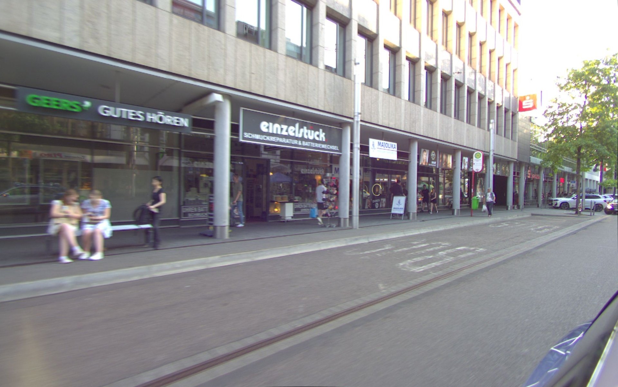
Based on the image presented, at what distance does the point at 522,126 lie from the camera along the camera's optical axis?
25771 millimetres

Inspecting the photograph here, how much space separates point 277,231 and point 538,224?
12580mm

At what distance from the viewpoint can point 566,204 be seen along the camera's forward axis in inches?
1209

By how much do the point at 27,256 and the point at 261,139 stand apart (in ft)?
19.6

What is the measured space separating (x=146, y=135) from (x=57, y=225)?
7.21 metres

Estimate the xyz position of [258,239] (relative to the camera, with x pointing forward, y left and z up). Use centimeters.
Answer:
(849, 122, -127)

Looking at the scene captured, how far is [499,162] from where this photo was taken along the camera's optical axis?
23.4m

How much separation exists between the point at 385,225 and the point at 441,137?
702 centimetres

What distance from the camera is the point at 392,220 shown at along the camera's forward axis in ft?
46.4

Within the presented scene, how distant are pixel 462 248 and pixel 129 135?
39.0 ft

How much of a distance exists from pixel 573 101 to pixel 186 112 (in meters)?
28.6

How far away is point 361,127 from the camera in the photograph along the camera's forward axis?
1340cm

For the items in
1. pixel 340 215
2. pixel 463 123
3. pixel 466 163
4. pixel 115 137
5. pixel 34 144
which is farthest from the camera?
pixel 466 163

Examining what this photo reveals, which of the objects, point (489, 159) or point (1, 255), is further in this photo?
point (489, 159)

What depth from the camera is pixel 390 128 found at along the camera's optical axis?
44.6 feet

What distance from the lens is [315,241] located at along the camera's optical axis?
8109 mm

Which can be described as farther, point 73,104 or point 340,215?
point 340,215

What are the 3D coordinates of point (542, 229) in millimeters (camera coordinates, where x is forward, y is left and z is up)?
(13277, -9856, -1586)

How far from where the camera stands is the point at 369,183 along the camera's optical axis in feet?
92.3

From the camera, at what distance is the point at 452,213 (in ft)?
63.6

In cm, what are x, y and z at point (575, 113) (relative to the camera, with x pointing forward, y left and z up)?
(2371, -2004, 544)

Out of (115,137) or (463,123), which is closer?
(115,137)

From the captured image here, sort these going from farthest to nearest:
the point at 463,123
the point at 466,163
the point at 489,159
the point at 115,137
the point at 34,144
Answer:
the point at 489,159 → the point at 466,163 → the point at 463,123 → the point at 34,144 → the point at 115,137
